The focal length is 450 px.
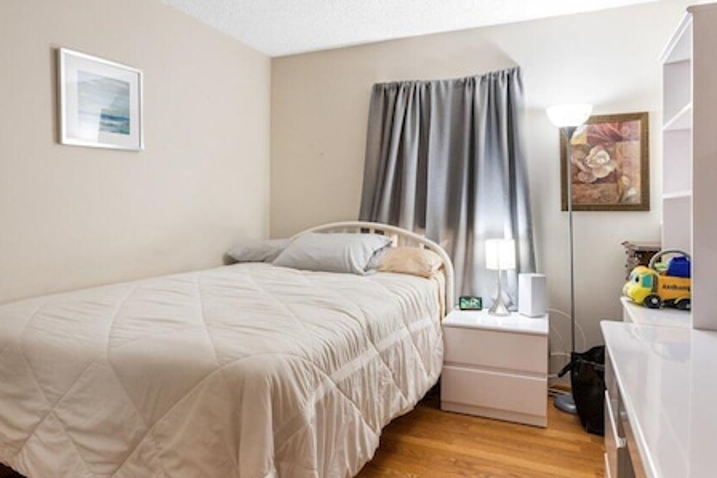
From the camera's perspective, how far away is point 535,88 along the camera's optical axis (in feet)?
9.56

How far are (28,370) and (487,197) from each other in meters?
2.54

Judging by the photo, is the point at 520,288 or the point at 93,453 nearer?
the point at 93,453

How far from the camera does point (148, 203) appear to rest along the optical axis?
9.28 ft

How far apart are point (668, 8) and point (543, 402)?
245 centimetres

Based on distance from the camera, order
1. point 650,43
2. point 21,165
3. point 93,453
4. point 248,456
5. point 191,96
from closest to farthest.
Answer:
1. point 248,456
2. point 93,453
3. point 21,165
4. point 650,43
5. point 191,96

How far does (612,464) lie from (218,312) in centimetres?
144

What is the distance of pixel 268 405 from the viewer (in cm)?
121

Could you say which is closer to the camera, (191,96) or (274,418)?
(274,418)

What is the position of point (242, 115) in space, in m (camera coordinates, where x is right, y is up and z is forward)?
(-0.92, 0.99, 3.56)

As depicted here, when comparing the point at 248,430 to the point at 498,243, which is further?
the point at 498,243

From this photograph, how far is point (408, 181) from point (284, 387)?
7.19ft

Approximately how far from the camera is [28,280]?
87.4 inches

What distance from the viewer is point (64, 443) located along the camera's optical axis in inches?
57.8

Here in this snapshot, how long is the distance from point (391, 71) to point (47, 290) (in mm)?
2587

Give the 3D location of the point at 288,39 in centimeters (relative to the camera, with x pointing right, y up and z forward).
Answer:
(-53, 154, 337)

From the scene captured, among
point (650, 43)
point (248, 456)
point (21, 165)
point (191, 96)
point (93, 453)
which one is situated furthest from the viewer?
point (191, 96)

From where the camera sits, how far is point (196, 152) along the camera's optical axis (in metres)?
3.16

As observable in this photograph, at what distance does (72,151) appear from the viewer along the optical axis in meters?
2.39

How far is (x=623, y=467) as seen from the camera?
48.3 inches

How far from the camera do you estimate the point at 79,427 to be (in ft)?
4.71

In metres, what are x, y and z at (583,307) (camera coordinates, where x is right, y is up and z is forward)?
(1.45, -0.44, 2.84)

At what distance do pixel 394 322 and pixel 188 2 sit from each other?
237 centimetres
